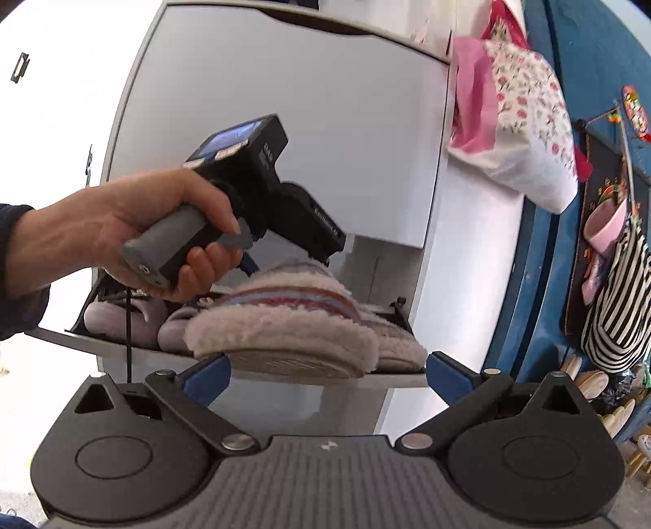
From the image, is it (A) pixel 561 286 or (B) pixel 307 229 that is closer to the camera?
(B) pixel 307 229

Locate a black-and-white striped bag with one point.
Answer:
(619, 301)

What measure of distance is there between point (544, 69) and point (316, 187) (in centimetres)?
43.3

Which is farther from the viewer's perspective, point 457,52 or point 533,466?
point 457,52

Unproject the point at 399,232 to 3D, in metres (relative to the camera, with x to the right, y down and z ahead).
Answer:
(0.097, -0.074, 0.415)

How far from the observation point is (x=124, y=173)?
0.31 meters

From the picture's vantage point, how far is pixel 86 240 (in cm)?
14.9

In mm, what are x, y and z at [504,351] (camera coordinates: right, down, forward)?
(355, 135, 541)

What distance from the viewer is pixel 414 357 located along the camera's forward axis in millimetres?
309

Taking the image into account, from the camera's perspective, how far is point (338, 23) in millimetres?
312

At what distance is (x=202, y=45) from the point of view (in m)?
0.29

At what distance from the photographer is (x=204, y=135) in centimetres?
32.8

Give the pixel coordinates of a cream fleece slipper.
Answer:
(281, 326)

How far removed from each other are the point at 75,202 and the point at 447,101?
1.544 ft

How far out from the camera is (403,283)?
1.609ft

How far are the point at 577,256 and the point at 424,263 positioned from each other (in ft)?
1.42

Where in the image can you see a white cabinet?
(285, 122)

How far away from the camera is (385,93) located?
0.36m

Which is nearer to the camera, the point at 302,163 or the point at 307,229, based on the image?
the point at 307,229

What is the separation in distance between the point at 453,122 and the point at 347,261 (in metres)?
0.32
